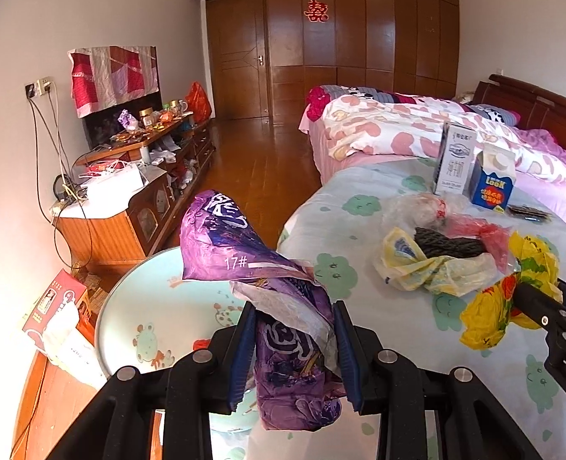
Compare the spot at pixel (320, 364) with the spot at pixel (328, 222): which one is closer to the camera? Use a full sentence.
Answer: Of the spot at pixel (320, 364) and the spot at pixel (328, 222), the camera is closer to the spot at pixel (320, 364).
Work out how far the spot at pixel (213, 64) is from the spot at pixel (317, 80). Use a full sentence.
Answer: Between the spot at pixel (213, 64) and the spot at pixel (317, 80), the distance is 1610 millimetres.
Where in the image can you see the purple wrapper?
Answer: (281, 316)
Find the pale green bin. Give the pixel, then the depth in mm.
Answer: (155, 304), 320 millimetres
